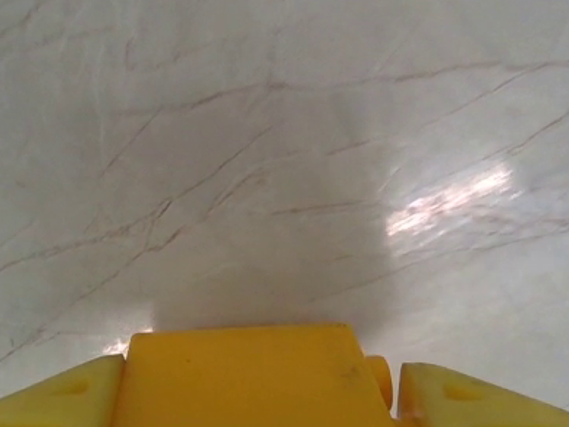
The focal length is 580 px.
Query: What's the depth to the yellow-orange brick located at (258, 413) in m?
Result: 0.092
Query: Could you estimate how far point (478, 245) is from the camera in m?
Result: 0.117
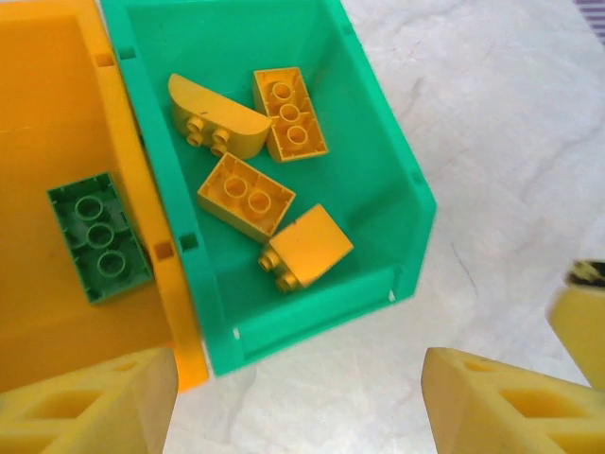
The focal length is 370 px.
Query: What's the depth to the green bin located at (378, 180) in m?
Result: 0.207
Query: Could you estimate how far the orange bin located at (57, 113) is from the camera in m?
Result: 0.196
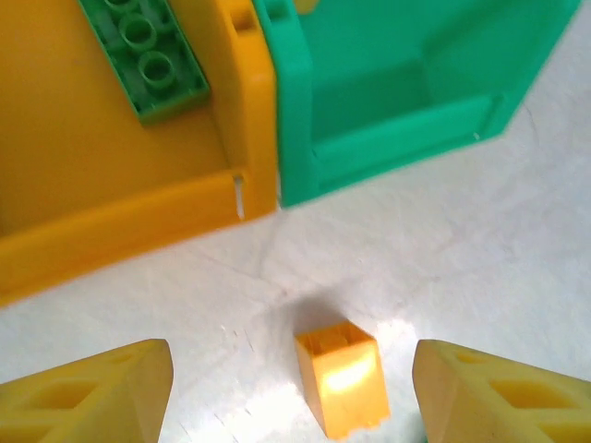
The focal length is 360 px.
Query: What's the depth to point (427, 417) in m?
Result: 0.085
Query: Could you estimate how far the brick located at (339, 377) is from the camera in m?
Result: 0.160
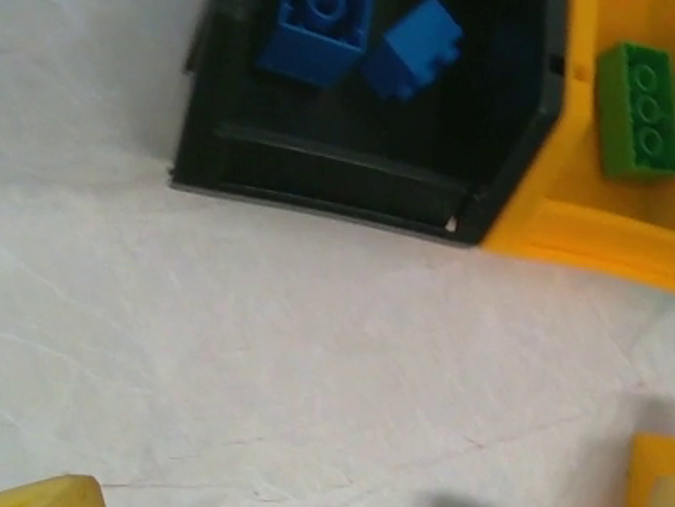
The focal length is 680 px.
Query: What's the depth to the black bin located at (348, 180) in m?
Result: 0.239
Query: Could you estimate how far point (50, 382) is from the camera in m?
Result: 0.233
